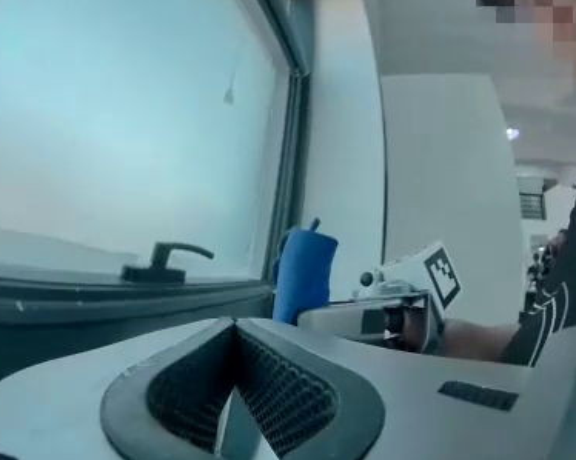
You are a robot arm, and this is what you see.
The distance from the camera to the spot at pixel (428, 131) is 0.72 m.
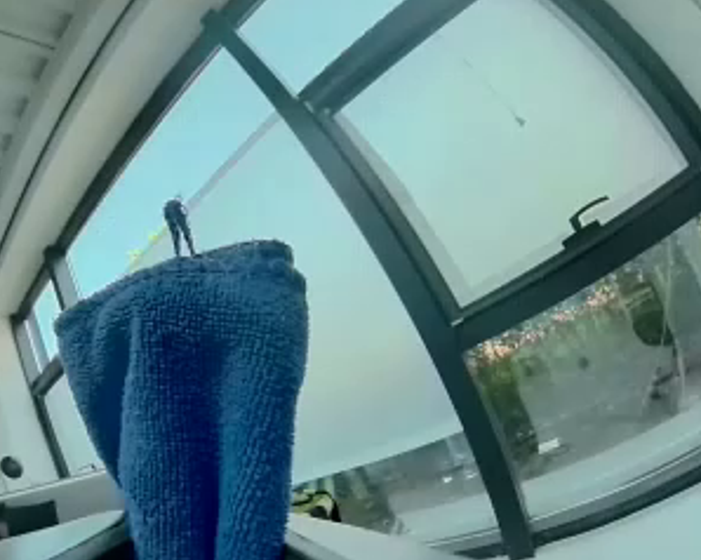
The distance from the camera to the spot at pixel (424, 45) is 1.13 m.
